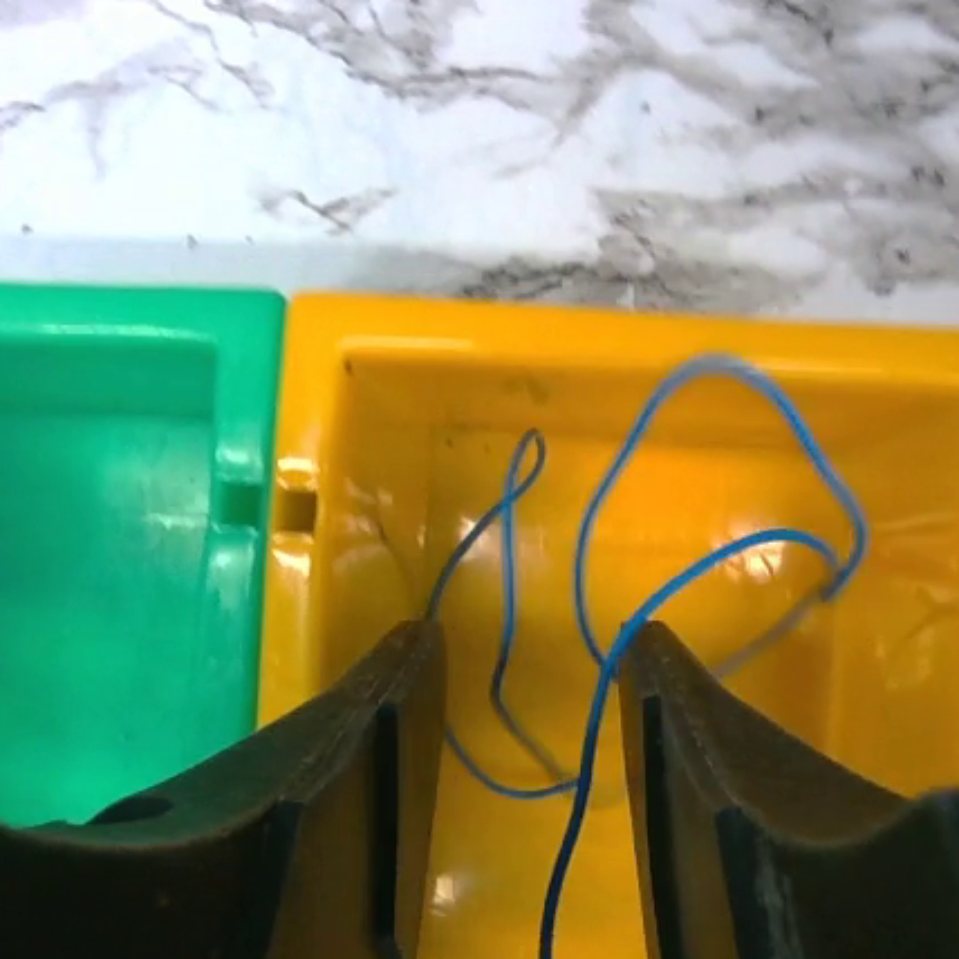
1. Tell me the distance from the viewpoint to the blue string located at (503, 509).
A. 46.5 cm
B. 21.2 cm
B
